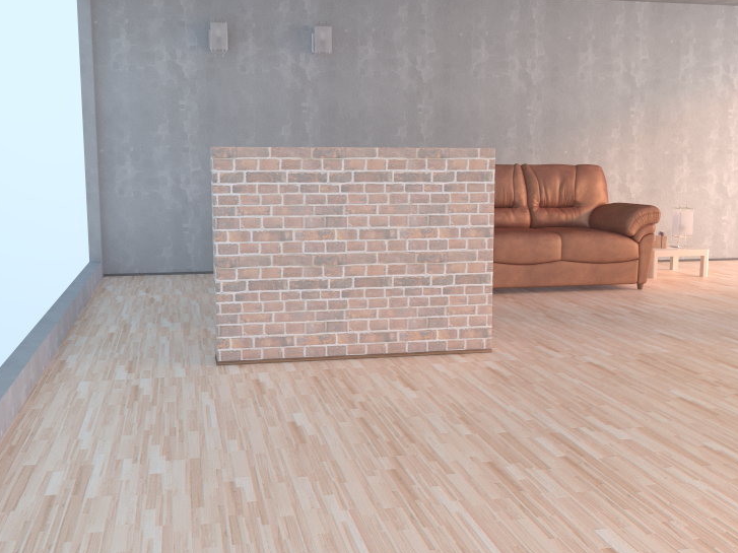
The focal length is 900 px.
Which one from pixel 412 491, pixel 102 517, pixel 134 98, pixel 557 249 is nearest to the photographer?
pixel 102 517

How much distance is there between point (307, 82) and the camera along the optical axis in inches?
313

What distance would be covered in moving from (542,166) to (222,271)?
12.9 feet

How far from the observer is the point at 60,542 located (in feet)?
7.78

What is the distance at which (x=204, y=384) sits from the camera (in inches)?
159

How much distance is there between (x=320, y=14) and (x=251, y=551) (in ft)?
20.8

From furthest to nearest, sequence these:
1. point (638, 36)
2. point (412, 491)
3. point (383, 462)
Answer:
point (638, 36)
point (383, 462)
point (412, 491)

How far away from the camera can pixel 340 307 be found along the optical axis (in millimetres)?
4503

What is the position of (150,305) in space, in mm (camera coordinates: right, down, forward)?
(-1500, 203, 6213)

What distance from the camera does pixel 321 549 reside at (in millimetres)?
2317

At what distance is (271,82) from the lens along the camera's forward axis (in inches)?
310

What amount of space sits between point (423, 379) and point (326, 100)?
174 inches

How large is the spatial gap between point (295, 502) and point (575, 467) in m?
0.94

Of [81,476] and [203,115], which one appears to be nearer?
[81,476]

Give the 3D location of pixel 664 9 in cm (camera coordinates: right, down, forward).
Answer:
(280, -253, 855)

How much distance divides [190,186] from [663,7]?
473 cm

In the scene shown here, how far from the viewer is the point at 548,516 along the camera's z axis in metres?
2.52

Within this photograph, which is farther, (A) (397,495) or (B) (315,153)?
(B) (315,153)

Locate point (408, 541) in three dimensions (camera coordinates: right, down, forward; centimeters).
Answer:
(10, 70, 237)

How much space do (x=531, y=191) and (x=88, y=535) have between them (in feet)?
18.3

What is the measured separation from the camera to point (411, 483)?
110 inches

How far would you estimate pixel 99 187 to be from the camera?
7.70 m
